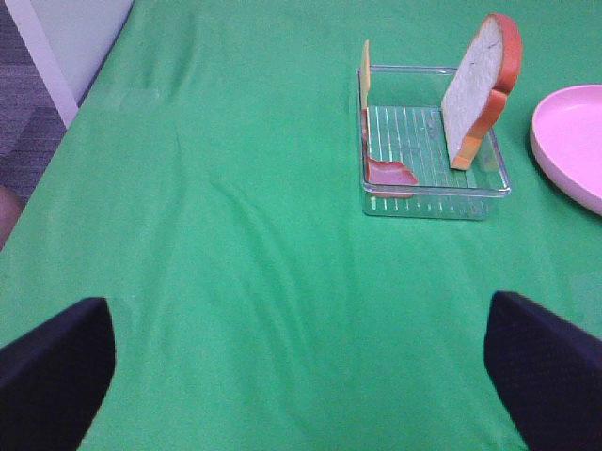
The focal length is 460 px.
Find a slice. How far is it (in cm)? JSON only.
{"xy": [473, 103], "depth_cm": 46.0}
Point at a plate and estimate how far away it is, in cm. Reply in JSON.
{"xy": [567, 117], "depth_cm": 54.5}
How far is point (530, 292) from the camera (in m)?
0.41
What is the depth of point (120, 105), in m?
0.56
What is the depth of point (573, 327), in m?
0.10
